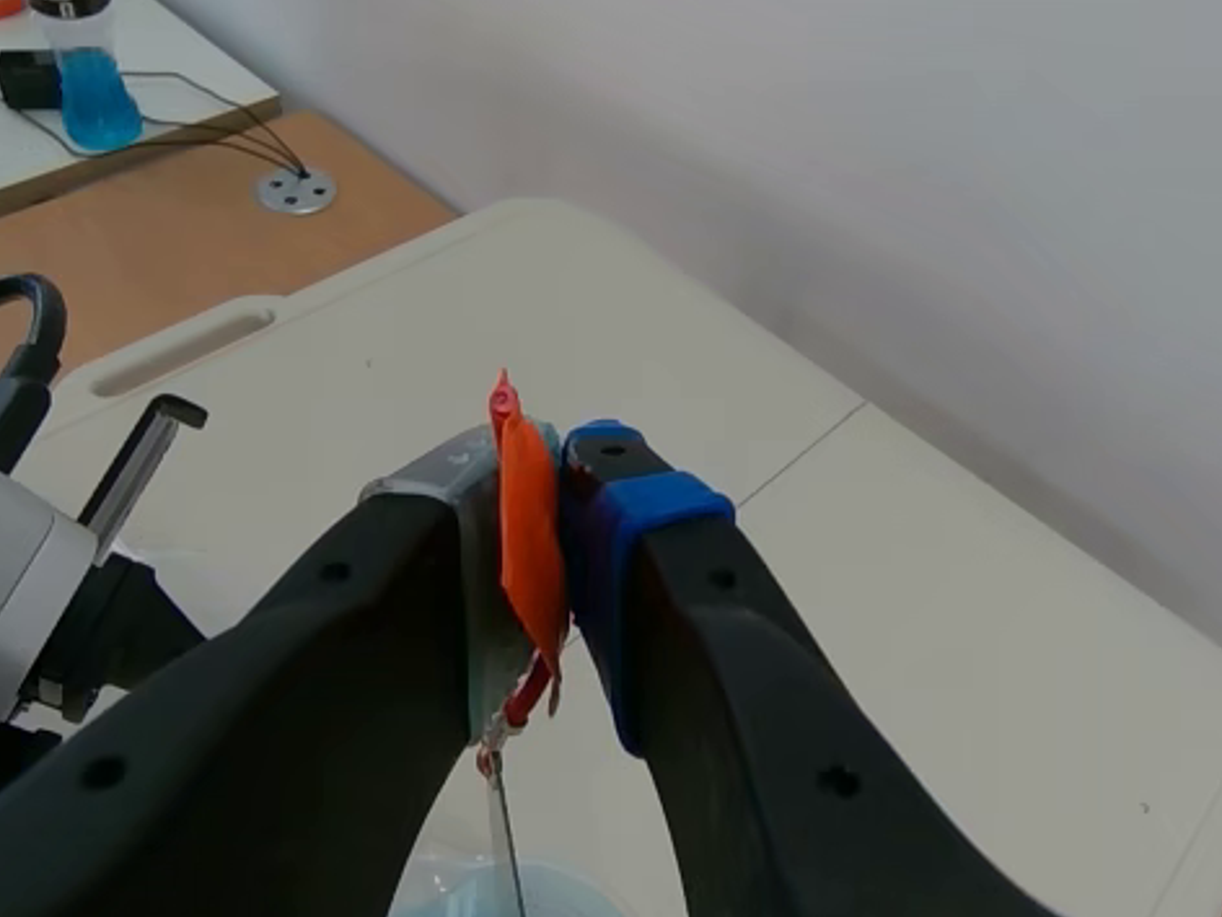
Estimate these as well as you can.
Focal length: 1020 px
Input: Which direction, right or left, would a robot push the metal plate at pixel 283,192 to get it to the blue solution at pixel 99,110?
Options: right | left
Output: left
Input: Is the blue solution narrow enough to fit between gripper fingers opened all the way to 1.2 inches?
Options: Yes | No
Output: No
